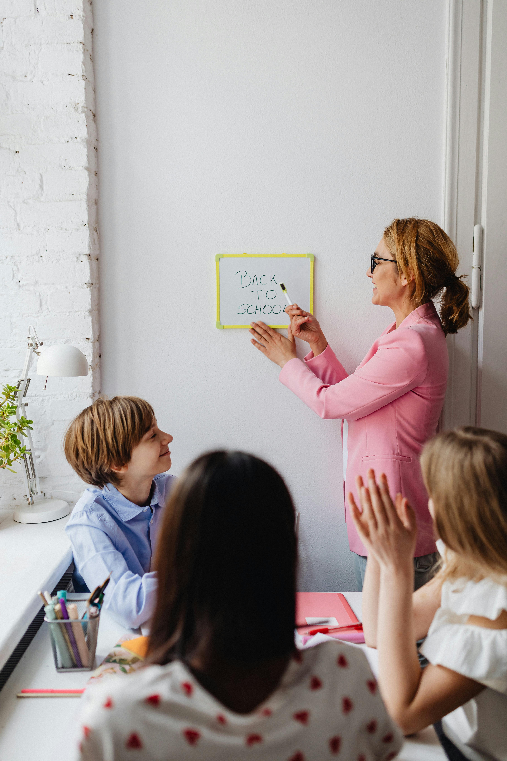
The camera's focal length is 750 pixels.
How long is it, the white desk lamp?
Answer:
0.46 m
Which is farther away in this picture, the pink pencil on desk located at column 50, row 693 or the pink notebook located at column 325, row 611?
Answer:
The pink notebook
Which is closest to the camera between the mesh pencil holder and the white desk lamp?
Answer:
The mesh pencil holder
For my lab report, what is the width of the mesh pencil holder?
Answer:
0.08 m
Would you mind estimating how wide the pink notebook located at column 325, row 611 is?
Answer:
0.15 m
